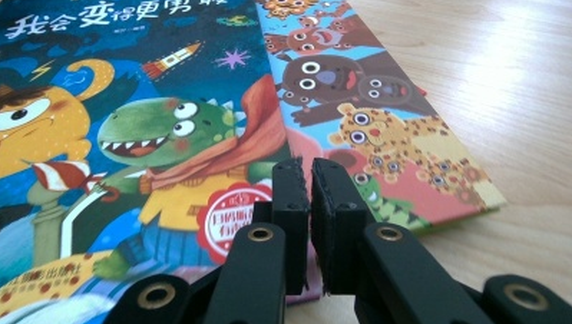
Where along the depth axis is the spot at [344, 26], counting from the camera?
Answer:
Its depth is about 22.6 cm.
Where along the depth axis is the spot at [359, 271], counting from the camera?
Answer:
Its depth is about 7.3 cm.
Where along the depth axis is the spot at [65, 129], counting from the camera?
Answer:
Its depth is about 16.3 cm.
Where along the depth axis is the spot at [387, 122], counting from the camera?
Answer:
Its depth is about 16.6 cm.
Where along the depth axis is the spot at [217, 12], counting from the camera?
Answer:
Its depth is about 23.2 cm.
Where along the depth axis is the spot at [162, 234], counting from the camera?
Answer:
Its depth is about 12.6 cm.
